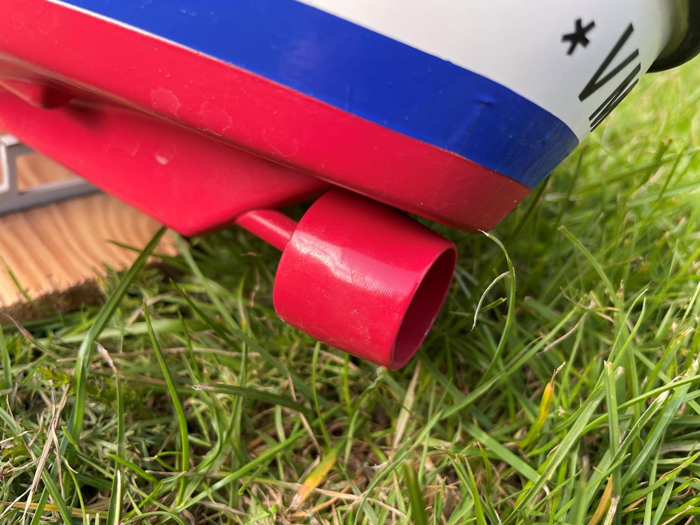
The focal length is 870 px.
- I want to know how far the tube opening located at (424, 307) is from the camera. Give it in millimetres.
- Looks like 288mm.
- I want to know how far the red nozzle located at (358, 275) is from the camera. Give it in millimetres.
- Looks like 256mm.
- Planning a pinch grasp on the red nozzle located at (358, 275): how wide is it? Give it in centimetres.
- Roughly 4.5cm.
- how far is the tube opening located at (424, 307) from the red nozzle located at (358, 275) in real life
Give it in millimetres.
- Roughly 40mm in a straight line.
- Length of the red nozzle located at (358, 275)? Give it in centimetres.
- Looks like 6.6cm.
